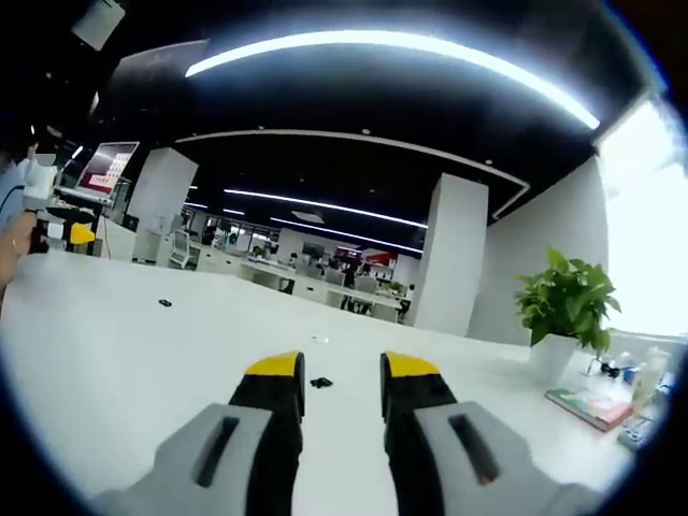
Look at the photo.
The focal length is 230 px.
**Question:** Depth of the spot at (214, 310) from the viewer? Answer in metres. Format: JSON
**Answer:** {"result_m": 0.472}

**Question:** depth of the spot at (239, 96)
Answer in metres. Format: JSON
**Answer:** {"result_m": 2.086}

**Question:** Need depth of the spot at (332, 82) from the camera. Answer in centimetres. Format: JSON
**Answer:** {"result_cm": 175.1}

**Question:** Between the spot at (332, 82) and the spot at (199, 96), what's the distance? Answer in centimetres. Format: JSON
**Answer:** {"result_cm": 196.4}

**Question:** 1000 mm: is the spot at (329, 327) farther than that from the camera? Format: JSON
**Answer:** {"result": false}

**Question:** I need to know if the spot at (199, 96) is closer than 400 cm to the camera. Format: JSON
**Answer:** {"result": true}

